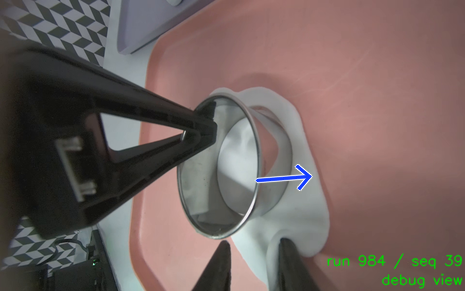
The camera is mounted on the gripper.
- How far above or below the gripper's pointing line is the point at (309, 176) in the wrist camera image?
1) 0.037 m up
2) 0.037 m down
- 1
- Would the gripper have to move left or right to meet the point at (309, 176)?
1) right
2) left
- 1
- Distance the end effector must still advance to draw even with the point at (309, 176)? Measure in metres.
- 0.011 m
